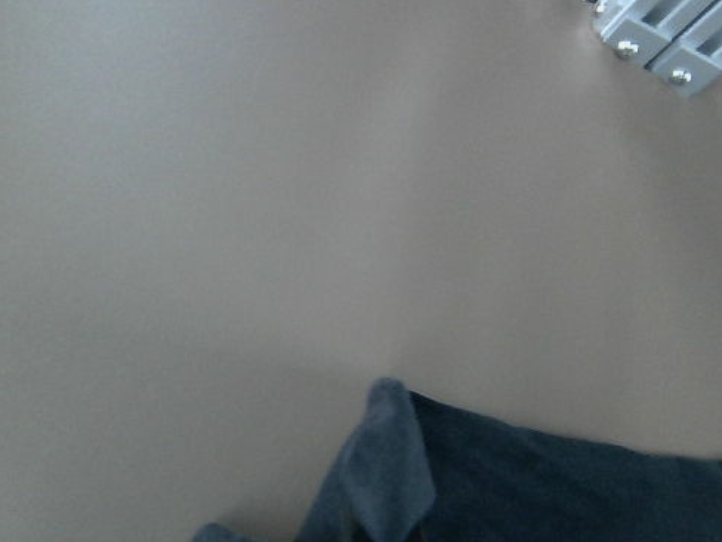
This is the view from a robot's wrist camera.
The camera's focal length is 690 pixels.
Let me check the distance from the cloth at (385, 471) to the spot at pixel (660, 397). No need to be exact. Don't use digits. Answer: fifteen centimetres
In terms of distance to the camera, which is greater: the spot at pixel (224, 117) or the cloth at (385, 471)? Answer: the spot at pixel (224, 117)
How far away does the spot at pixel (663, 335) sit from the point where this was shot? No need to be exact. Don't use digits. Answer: twenty-nine centimetres
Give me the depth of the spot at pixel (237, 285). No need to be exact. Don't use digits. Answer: twenty-four centimetres
